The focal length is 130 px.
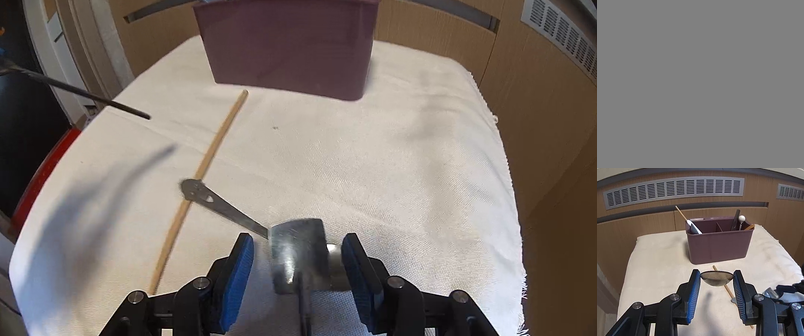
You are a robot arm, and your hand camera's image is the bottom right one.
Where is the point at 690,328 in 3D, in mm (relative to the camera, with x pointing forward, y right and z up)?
(227, -25, -158)

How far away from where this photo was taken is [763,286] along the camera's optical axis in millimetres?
295

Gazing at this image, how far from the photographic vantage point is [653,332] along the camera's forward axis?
0.21 metres

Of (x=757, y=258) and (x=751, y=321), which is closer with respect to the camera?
(x=751, y=321)

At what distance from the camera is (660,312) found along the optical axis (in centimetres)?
6.6

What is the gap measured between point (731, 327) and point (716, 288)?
0.11 meters

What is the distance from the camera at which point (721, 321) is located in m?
0.24

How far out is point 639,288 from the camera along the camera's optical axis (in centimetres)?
30.4

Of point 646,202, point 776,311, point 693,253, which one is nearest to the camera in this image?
point 776,311

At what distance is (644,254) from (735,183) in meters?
0.43

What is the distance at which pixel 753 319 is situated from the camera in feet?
0.21

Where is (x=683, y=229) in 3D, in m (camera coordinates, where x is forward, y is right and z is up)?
(0.534, -0.071, 0.094)

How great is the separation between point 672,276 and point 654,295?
0.247ft

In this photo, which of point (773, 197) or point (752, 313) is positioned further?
point (773, 197)

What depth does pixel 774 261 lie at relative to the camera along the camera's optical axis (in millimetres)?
354

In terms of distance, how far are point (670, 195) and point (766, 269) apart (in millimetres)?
419

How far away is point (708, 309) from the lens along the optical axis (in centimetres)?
26.0

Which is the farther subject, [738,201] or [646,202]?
[738,201]

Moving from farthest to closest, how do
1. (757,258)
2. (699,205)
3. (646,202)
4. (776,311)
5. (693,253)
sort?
(699,205)
(646,202)
(757,258)
(693,253)
(776,311)

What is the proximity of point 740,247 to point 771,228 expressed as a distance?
0.39 meters

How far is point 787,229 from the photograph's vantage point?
2.083ft

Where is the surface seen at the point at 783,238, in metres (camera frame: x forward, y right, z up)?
(0.675, 0.520, 0.076)

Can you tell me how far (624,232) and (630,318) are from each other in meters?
0.54
